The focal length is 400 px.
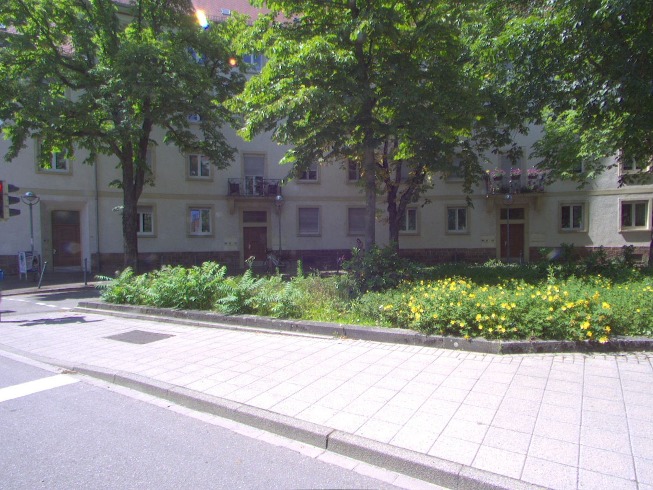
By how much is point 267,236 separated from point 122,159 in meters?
8.67

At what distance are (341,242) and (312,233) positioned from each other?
6.09 ft

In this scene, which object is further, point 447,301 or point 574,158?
point 574,158

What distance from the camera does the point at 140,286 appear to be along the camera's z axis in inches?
378

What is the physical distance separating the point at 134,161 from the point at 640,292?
18.8 metres

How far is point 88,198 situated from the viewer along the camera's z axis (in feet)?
67.6

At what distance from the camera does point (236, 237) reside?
23222mm

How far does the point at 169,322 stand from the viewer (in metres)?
8.03

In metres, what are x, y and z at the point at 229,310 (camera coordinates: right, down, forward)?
(-1.82, 1.18, 7.53)

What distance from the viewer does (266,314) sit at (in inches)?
292

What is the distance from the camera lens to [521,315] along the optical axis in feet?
16.3

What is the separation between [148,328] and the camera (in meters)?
7.68

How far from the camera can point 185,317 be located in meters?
8.00

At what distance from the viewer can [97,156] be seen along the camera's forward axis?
17622 millimetres

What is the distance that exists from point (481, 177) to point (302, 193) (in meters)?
10.7

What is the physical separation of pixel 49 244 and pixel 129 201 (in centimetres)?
579

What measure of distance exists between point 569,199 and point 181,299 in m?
22.4

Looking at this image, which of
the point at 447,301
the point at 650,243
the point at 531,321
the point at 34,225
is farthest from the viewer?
the point at 650,243

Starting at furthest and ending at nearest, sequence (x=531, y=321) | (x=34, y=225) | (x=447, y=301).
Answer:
1. (x=34, y=225)
2. (x=447, y=301)
3. (x=531, y=321)

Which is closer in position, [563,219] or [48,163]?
[48,163]

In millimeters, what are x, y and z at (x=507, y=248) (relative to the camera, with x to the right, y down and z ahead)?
(10810, 198, 23745)

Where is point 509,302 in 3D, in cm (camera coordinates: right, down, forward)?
(236, 71, 510)

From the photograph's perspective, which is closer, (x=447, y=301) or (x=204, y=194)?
(x=447, y=301)
